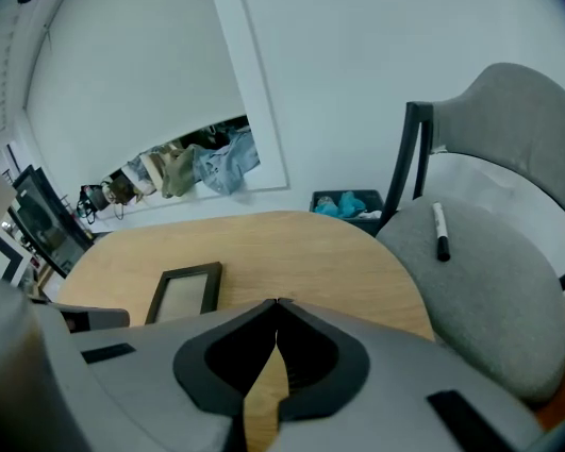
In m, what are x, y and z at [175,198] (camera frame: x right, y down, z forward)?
(-0.637, -0.159, 0.838)

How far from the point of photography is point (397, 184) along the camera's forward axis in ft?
0.839

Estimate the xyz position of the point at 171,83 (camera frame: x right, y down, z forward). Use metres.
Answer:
(-0.593, -0.757, 0.571)

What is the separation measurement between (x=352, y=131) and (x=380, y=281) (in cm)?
56.1

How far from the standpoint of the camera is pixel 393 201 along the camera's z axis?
0.274 metres

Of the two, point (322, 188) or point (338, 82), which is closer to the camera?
point (338, 82)

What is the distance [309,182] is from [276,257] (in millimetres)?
532

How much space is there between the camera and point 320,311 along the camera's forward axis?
92 millimetres

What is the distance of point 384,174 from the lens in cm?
60.8

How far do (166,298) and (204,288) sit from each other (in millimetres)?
70

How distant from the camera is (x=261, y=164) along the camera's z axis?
666mm

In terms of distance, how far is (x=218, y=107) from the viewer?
26.68 inches

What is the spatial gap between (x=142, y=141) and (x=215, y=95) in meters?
0.650

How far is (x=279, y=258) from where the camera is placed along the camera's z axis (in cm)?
23.4

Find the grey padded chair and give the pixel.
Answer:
(492, 293)

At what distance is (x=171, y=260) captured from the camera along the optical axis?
0.898 ft

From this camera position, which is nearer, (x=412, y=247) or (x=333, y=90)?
(x=412, y=247)

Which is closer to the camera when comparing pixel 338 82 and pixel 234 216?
pixel 234 216
